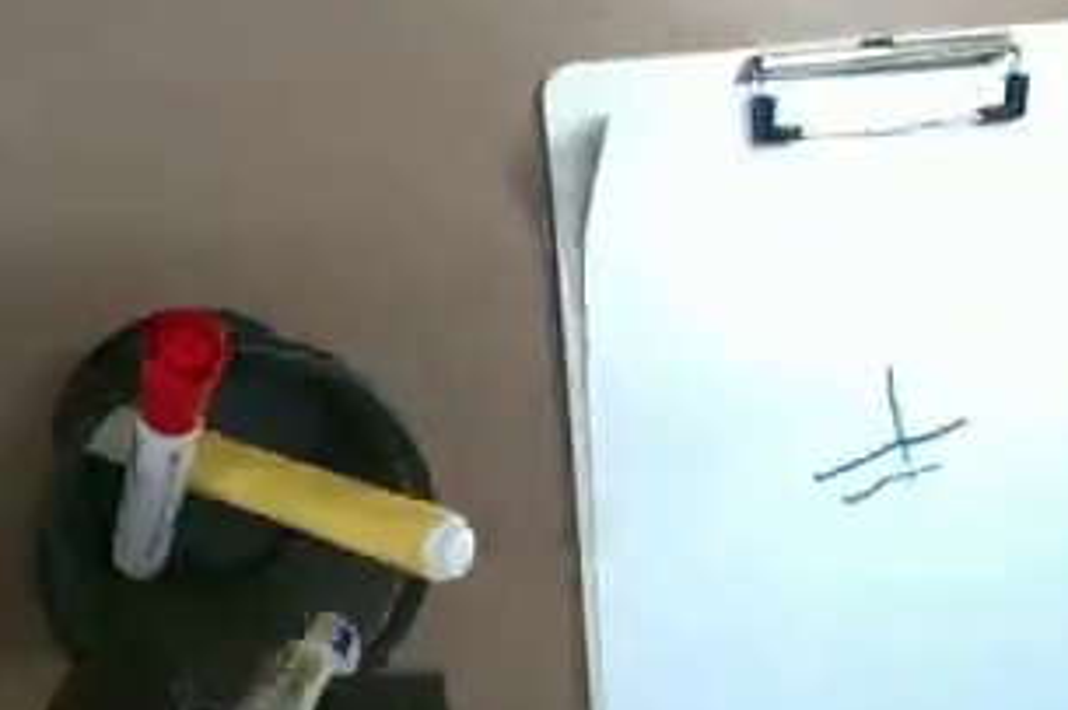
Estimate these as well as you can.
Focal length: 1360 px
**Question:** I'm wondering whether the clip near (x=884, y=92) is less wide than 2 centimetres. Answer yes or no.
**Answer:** No

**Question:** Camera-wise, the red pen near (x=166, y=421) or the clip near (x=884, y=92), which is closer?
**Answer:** The red pen

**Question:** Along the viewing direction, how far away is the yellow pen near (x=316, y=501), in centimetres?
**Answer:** 31.1 centimetres

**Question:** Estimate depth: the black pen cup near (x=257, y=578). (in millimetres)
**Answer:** 393 millimetres

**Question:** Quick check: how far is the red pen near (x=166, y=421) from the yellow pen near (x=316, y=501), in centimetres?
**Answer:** 4.9 centimetres

